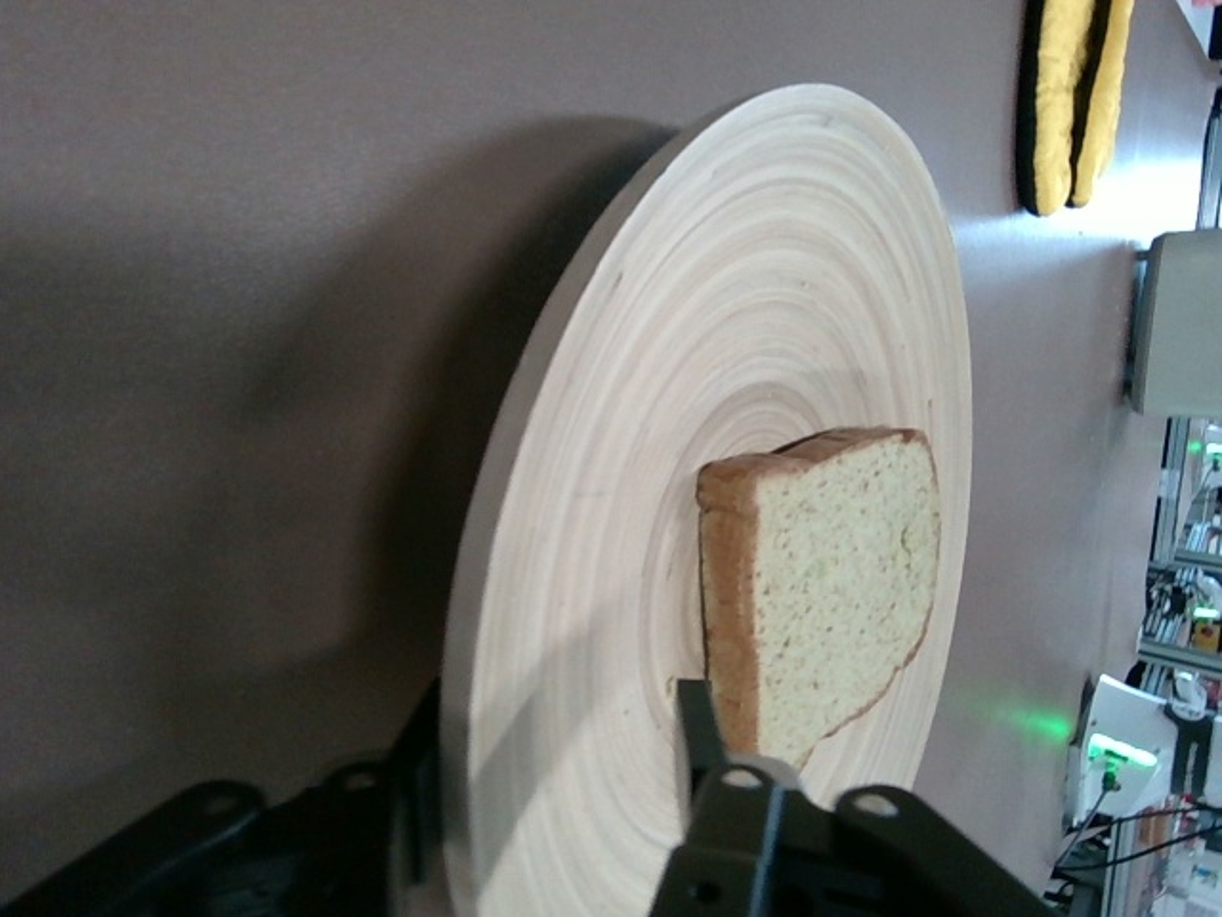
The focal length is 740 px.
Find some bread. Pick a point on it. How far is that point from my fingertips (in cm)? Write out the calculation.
Where the fingertips would meet: at (570, 746), depth ≈ 16.4 cm
Bread: at (825, 583), depth ≈ 25.6 cm
Forward = object depth - fingertip depth = 25.6 - 16.4 = 9.2 cm
Right of the fingertips ≈ 8.3 cm
Down from the fingertips ≈ -2.2 cm
Distance = √(forward² + right² + down²) = √(9.2² + 8.3² + (-2.2)²) = 12.6 cm
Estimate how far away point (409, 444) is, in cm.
16.5
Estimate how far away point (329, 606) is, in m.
0.154
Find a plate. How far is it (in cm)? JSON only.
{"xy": [631, 497], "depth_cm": 19.2}
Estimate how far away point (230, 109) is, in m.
0.129
